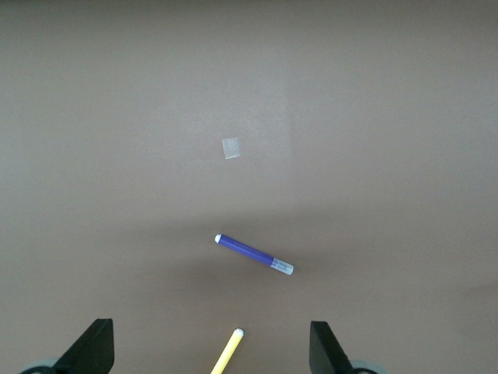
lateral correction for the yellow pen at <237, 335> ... Right 1.6 centimeters
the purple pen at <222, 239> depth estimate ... 52.9 centimeters
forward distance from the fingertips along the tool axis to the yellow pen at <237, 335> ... 36.1 centimeters
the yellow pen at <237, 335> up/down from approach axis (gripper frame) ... Down 18.7 centimeters
